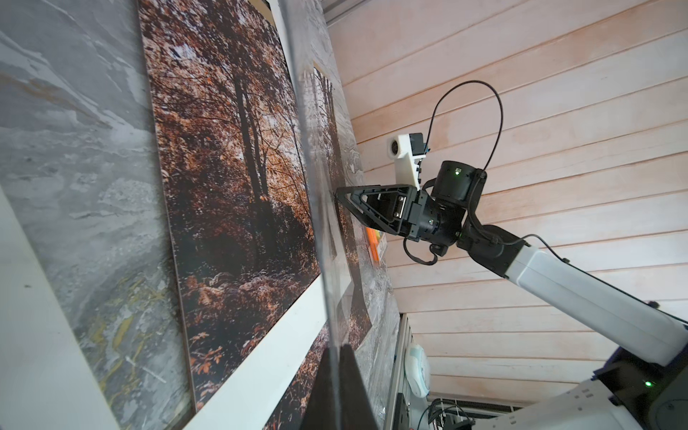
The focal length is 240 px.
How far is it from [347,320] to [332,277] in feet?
0.21

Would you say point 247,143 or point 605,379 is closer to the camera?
point 247,143

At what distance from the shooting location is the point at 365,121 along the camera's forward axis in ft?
1.90

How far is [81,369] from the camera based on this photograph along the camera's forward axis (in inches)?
4.06

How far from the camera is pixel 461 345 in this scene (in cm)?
67.6

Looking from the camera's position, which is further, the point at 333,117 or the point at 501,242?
the point at 333,117

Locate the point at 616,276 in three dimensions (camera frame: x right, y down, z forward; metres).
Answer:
(0.599, 0.109, 0.514)

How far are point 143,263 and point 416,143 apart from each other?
0.34 m

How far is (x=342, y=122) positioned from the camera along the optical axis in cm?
47.2

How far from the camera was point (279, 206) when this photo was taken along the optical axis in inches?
9.57

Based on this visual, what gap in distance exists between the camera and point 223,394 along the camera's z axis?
0.516 ft

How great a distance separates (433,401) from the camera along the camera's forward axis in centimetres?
67.9

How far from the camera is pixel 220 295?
0.17 metres

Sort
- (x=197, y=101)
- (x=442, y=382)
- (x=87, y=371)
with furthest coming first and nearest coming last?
(x=442, y=382) → (x=197, y=101) → (x=87, y=371)

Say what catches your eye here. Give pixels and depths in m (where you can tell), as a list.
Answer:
- white mat [261, 357]: 0.190 m
- clear pane [313, 167]

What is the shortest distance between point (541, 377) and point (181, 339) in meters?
0.86

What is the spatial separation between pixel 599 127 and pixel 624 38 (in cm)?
13.1

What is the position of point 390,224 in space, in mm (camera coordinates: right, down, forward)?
(74, 4, 330)
